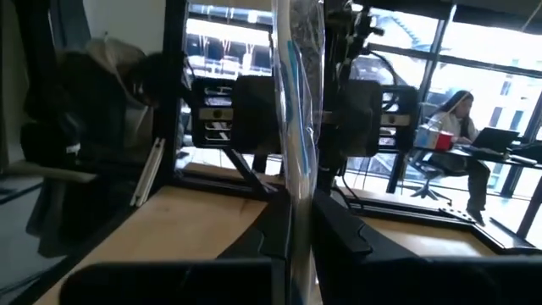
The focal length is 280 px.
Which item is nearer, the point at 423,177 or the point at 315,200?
the point at 315,200

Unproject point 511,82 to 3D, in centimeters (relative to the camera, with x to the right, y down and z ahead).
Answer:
(283.1, -83.6, 326.0)

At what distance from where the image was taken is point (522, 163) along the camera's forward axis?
86.69 inches

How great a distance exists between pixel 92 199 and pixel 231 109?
95.9 centimetres

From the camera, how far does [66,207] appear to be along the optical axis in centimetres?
91.6

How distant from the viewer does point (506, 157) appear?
2.268 meters

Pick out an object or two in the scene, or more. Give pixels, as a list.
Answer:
- clear wrapped toothbrush (295, 127)

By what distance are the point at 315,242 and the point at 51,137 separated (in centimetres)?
73.0

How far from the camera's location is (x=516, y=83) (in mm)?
3259

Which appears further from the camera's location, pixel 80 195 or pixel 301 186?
pixel 80 195

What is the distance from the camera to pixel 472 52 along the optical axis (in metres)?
3.218

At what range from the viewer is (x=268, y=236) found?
0.219ft

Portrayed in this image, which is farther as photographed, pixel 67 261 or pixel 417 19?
pixel 417 19

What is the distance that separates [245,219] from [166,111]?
27.7 cm

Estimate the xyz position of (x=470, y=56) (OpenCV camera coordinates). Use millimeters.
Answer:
(2316, -1141, 3228)

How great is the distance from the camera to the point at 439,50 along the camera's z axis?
3.224m

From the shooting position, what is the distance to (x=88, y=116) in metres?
0.648

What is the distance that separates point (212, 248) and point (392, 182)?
267.5 centimetres
